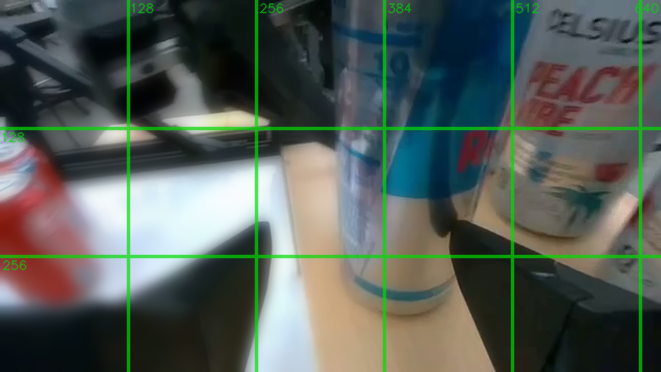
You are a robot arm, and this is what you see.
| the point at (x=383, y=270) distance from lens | 5 inches. |
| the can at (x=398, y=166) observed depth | 4 inches. |
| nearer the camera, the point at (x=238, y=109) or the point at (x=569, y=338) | The point at (x=569, y=338). |
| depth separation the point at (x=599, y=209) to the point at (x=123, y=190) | 13 inches. |
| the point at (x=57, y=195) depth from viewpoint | 12 inches. |
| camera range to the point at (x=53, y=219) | 11 inches. |
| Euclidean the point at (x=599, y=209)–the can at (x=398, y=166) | 5 inches. |
